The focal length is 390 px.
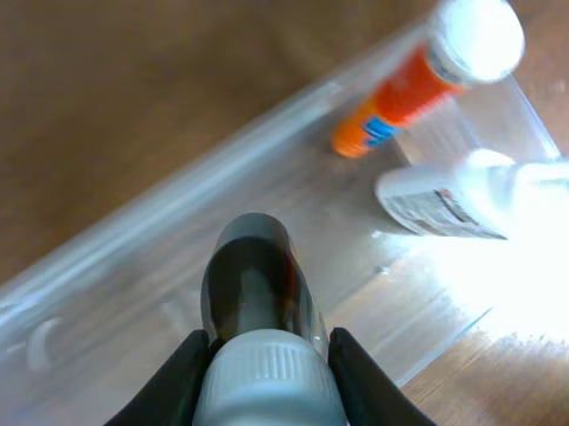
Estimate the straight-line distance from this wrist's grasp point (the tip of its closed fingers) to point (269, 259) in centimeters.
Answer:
2.6

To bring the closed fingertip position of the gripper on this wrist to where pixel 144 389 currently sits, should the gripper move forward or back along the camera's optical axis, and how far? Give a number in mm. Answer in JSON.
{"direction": "back", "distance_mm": 30}

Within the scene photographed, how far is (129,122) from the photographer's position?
0.261 m

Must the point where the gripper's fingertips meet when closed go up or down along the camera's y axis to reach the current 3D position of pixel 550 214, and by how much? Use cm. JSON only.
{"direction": "up", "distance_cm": 3.3}

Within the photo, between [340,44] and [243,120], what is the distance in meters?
0.096

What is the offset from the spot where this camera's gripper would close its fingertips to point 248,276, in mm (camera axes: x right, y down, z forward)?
(-6, -17, 10)

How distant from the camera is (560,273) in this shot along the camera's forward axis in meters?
0.313

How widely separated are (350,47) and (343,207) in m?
0.122

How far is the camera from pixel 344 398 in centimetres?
7.2

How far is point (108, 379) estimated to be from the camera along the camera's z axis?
24.8 centimetres

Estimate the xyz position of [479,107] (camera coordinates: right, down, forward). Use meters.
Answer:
(0.155, -0.084, 0.309)

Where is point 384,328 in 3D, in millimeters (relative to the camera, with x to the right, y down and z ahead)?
(73, 85, 284)

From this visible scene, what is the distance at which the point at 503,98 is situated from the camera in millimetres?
313

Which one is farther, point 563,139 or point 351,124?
point 563,139

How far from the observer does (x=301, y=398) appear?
6.5 centimetres

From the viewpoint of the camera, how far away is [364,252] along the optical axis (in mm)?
285

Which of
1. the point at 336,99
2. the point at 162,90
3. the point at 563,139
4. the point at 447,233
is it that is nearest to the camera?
the point at 447,233

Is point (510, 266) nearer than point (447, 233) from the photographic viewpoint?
No

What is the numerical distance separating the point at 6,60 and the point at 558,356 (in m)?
0.462

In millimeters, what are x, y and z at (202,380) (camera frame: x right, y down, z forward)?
(-17, 34, 77)

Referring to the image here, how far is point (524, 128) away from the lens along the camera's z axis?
315mm

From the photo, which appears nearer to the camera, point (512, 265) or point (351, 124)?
point (351, 124)

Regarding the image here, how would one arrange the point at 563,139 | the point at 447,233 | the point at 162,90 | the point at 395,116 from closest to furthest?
the point at 395,116 → the point at 447,233 → the point at 162,90 → the point at 563,139

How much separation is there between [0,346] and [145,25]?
0.234 meters

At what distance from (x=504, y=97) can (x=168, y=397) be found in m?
0.342

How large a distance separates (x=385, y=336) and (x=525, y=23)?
0.281 metres

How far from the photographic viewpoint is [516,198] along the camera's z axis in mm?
177
